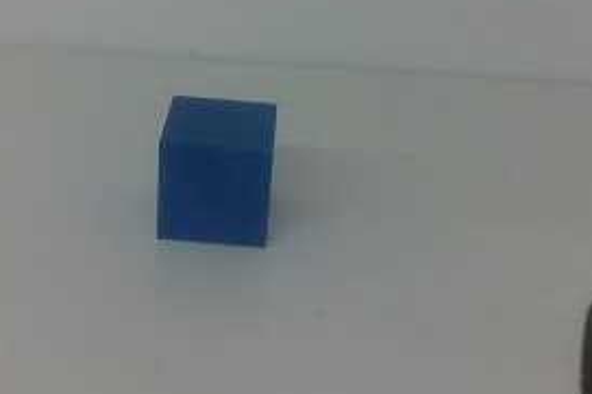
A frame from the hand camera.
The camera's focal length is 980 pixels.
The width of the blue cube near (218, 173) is 5cm.
